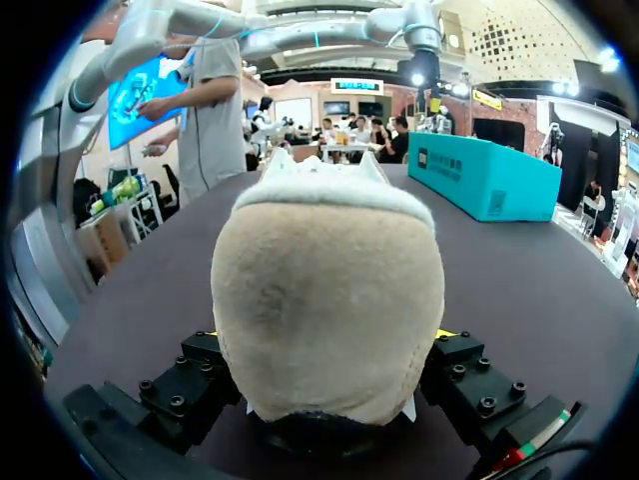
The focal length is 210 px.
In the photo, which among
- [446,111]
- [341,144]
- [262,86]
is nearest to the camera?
[341,144]

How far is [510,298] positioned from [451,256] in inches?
3.53

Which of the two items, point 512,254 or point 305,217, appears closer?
point 305,217

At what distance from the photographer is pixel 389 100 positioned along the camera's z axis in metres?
5.076

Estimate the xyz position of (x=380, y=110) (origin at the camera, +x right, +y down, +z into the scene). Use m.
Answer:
(1.419, -4.066, 5.279)

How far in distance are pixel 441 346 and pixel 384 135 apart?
11.292 ft

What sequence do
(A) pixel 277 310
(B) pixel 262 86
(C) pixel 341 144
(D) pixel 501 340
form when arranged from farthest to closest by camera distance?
(B) pixel 262 86 > (C) pixel 341 144 > (D) pixel 501 340 > (A) pixel 277 310

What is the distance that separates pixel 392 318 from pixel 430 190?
1.613ft

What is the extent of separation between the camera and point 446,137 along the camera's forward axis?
35.9cm

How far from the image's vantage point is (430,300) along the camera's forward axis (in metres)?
0.053

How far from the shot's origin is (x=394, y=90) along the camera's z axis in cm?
482.4

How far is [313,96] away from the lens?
521.1cm

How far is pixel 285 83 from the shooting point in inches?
196.17

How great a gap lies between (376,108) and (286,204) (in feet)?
22.235

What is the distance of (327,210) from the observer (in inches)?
1.97

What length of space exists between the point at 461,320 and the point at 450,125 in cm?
526.0

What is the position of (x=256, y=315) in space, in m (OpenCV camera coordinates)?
(-0.020, 0.018, 0.049)

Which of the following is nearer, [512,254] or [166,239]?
[512,254]

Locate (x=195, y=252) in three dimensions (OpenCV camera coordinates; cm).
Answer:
(-19.6, 0.9, 25.1)

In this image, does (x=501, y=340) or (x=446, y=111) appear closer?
(x=501, y=340)

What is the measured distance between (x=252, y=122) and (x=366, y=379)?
3.183 meters

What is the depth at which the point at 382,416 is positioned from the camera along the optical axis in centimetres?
5.4

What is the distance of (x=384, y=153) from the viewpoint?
110.43 inches
